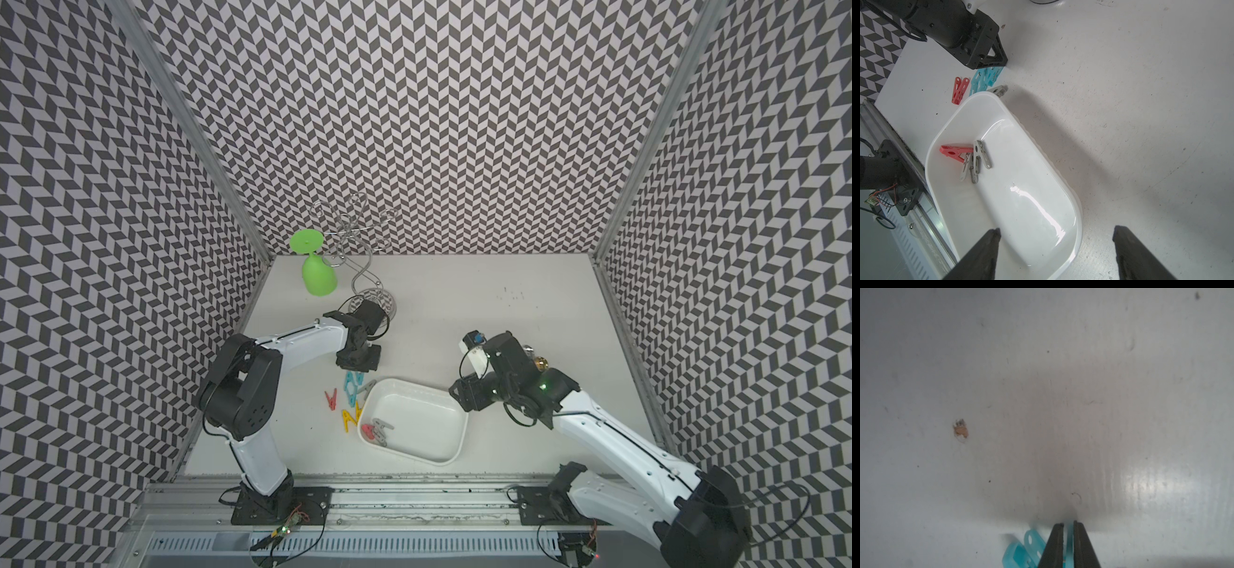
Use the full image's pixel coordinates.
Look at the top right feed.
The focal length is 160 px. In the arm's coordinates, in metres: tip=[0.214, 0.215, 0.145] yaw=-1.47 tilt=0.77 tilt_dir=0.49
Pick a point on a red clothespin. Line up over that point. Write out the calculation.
Red clothespin: at (952, 151)
Where the gripper would land: (1080, 203)
Error right in the image ≈ -0.206 m
Error up in the image ≈ 0.071 m
Image right, in the arm's axes = (cos(yaw), sin(yaw)) = (cos(-1.47), sin(-1.47)) = (0.101, -0.995)
Image up, in the arm's axes = (-sin(yaw), cos(yaw)) = (0.995, 0.101)
Move = error right · image right + error up · image up = -0.206 · (0.101, -0.995) + 0.071 · (0.995, 0.101) = (0.050, 0.212) m
Goal = tip + move = (0.214, 0.215) + (0.050, 0.212) = (0.264, 0.427) m
Distance to move = √(0.050² + 0.212²) = 0.218 m
Lined up before moving (within 0.02 m)? 0.218 ≥ 0.02, so no
